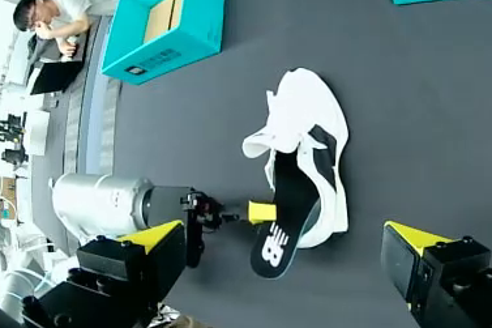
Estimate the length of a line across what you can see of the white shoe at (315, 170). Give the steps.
Actual size ≈ 25.2 cm
Endpoints: (270, 91), (347, 227)
Apparent size = √((347 − 270)² + (227 − 91)²) = 156 px
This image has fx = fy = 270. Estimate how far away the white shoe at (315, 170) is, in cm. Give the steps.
Distance = focal length × actual size ÷ apparent size = 270 × 25.2 ÷ 156 = 43.6 cm
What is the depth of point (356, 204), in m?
0.425
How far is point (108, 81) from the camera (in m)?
0.898
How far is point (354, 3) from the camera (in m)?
0.483
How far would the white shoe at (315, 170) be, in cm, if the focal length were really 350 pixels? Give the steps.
Distance = focal length × actual size ÷ apparent size = 350 × 25.2 ÷ 156 = 56.5 cm
